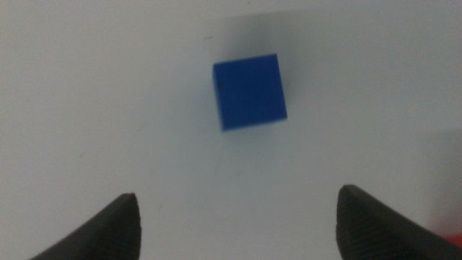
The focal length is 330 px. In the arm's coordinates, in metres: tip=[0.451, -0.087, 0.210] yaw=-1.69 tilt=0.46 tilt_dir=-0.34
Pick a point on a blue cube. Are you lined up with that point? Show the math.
Blue cube: pixel (247, 83)
Where the gripper would land: (216, 181)
Offset right in the picture ≈ 0.025 m
Offset up in the picture ≈ 0.080 m
Picture right, in the arm's axes = (cos(yaw), sin(yaw)) = (cos(-1.69), sin(-1.69)) = (-0.119, -0.993)
Picture up, in the arm's axes = (-sin(yaw), cos(yaw)) = (0.993, -0.119)
Move = offset right × picture right + offset up × picture up = 0.025 × (-0.119, -0.993) + 0.080 × (0.993, -0.119) = (0.076, -0.034) m
Target = tip + move = (0.451, -0.087) + (0.076, -0.034) = (0.527, -0.121) m
Distance to move = √(0.076² + (-0.034)²) = 0.083 m
Lined up (within 0.02 m)? 0.083 ≥ 0.02, so no
